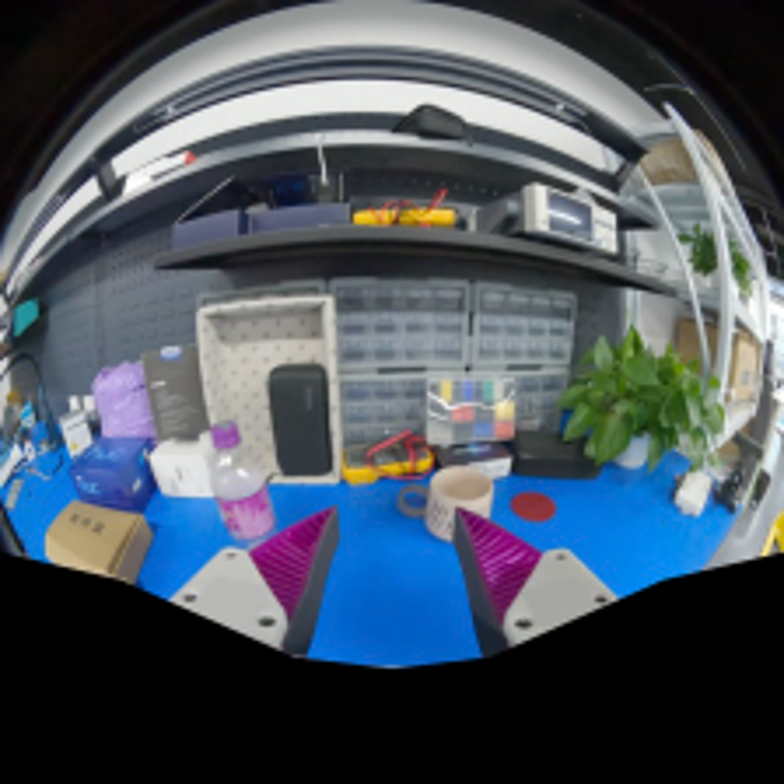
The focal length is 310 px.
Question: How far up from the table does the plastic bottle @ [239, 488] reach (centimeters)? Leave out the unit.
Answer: 23.5

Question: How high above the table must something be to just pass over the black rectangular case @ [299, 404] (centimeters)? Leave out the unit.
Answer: 22.0

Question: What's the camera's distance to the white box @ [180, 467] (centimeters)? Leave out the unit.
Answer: 46.4

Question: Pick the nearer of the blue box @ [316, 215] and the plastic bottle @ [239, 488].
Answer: plastic bottle

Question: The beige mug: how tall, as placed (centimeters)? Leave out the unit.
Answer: 9.0

